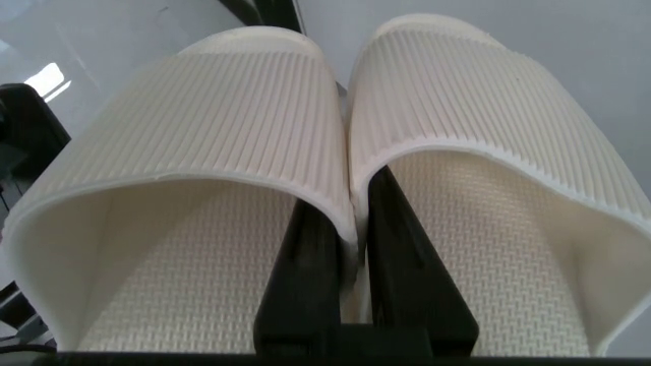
Determine whether pixel [584, 94] is located at a distance greater than 600 mm from the camera. Yes or no?
Answer:
no
